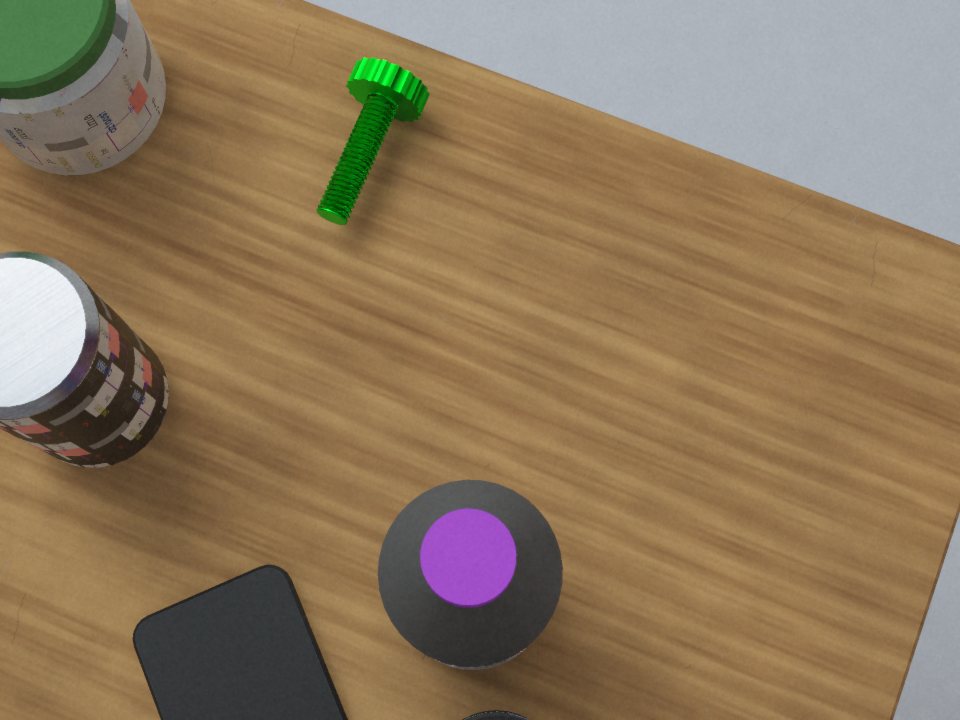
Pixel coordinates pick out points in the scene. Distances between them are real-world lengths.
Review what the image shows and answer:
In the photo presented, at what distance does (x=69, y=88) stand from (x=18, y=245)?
0.102m

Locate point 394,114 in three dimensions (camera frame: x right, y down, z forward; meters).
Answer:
(-0.041, -0.117, 0.633)

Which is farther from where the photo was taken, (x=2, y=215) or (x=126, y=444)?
(x=2, y=215)

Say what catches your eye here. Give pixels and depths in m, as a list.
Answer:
- can [73, 367]: 0.495 m

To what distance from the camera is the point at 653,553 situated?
599mm

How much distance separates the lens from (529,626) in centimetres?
45.6

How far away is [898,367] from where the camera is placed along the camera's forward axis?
619mm

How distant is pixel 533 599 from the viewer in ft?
1.479

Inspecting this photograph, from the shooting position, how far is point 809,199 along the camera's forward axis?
2.096 feet

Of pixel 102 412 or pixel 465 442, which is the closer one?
pixel 102 412

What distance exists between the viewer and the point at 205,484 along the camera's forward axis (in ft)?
1.992

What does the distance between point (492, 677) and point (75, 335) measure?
9.23 inches

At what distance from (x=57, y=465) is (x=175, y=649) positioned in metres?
0.103

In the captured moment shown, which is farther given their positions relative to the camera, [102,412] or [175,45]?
[175,45]

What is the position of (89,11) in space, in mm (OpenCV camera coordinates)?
(-164, -147, 558)

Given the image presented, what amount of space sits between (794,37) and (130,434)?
3.650 feet

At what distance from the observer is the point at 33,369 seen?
495 mm

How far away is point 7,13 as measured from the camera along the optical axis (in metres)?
0.558
